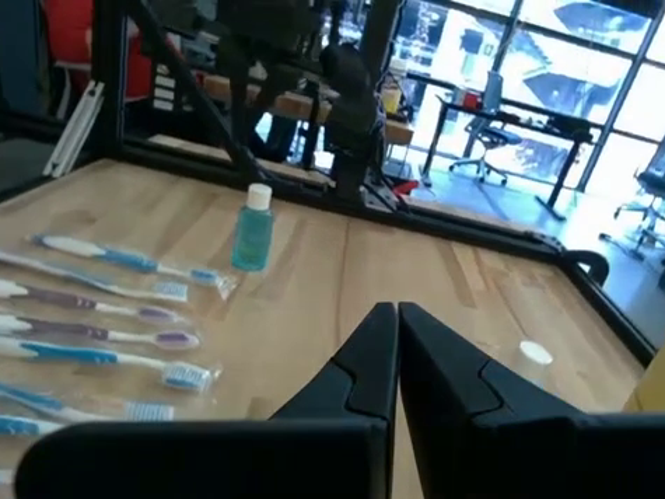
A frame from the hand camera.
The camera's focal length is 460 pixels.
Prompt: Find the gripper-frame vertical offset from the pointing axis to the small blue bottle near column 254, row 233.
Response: The gripper should go 0.095 m down.

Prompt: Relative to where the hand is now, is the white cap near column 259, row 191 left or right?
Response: Left, no doubt.

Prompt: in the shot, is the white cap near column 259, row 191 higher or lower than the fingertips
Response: The white cap near column 259, row 191 is higher in the shot.

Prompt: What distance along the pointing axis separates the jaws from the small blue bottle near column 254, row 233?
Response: 0.349 m forward.

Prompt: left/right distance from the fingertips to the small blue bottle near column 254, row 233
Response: From here, 0.122 m to the left.

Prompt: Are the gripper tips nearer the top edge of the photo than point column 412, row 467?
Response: Yes.

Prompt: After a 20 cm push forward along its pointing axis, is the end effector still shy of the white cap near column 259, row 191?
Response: Yes.

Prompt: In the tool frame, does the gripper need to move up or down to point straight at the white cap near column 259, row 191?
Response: The gripper should go down.

